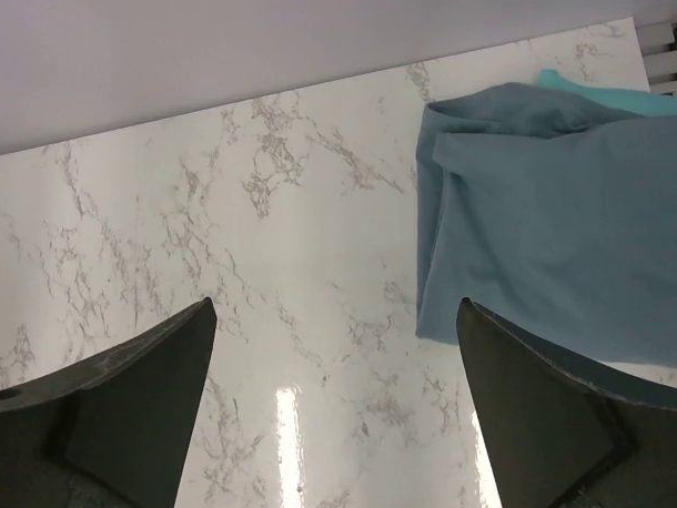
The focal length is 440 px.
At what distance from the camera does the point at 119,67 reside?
1.348ft

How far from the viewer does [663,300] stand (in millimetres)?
302

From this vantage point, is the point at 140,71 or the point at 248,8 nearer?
the point at 248,8

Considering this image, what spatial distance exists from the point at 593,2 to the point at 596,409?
0.422 metres

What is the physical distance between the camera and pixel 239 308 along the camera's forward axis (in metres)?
0.431

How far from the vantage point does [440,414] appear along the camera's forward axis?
1.206ft

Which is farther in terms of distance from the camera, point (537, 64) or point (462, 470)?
point (537, 64)

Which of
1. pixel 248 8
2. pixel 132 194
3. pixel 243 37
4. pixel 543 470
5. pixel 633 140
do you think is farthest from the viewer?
pixel 132 194

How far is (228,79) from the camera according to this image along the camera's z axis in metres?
0.440

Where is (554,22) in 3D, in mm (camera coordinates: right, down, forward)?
(196, -210, 388)

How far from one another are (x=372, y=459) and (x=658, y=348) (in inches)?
9.35

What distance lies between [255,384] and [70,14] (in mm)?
352

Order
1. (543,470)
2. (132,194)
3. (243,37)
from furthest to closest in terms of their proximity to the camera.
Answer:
1. (132,194)
2. (243,37)
3. (543,470)

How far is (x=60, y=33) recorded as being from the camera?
36.4 cm

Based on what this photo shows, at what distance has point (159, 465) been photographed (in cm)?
10.5

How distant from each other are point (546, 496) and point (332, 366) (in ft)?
1.045

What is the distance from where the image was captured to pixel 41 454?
0.064 metres

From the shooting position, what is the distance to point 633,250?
30.5cm

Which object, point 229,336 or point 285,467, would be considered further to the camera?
point 229,336

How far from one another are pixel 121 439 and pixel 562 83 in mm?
412

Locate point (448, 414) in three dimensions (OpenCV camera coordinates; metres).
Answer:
(0.093, 0.135, 0.366)

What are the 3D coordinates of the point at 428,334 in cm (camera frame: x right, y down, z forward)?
(7.5, 6.6, 35.9)
